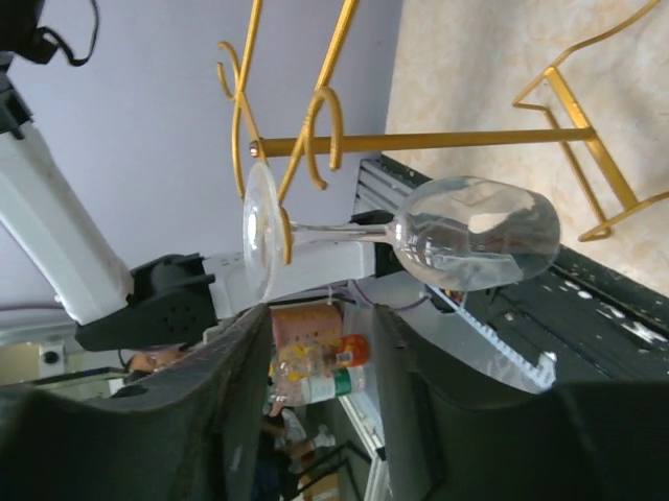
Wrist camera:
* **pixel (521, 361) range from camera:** 0.48 m
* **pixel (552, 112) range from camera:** 0.42 m
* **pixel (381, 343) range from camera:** 0.12 m
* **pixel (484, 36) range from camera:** 0.50 m
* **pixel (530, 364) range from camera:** 0.47 m
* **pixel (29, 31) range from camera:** 0.30 m
